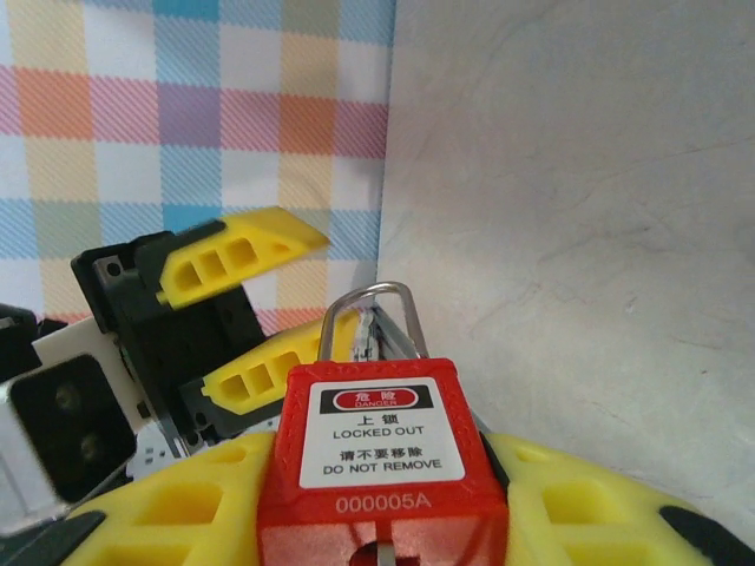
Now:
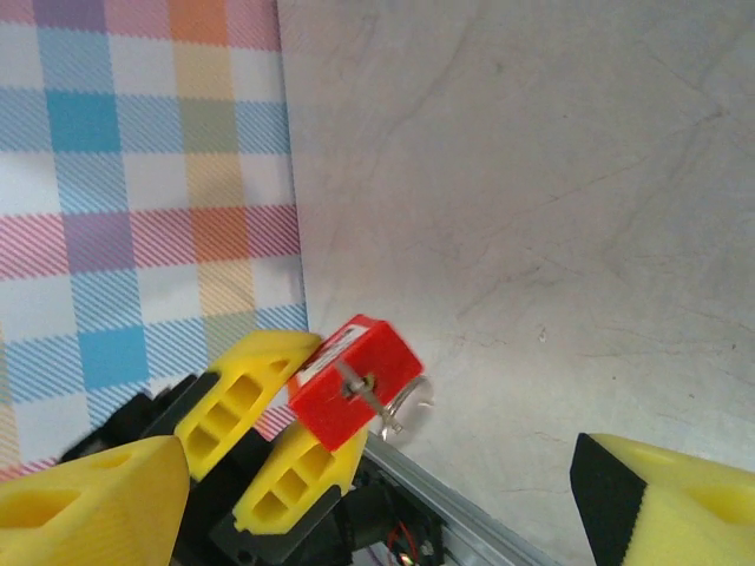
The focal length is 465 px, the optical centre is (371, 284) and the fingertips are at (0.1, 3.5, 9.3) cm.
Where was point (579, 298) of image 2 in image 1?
[689, 275]
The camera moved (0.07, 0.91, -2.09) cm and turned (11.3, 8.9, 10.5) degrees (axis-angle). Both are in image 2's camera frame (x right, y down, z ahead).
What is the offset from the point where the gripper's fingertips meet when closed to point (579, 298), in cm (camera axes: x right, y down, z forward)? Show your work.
Same point in image 1: (689, 275)
Lens distortion: small, but the point shifts too little to triangulate reliably
Estimated depth: about 28.2 cm
Right of the camera = (x - centre x) * depth / focal length = (579 - 371) * 28.2 / 465 = 12.6 cm
Down from the camera = (y - centre y) * depth / focal length = (298 - 284) * 28.2 / 465 = 0.8 cm
Offset = (right, down, depth) - fingertips = (12.6, 0.8, 28.2) - (0.1, 3.5, 9.3) = (12.5, -2.7, 18.9) cm
Between the fingers? no
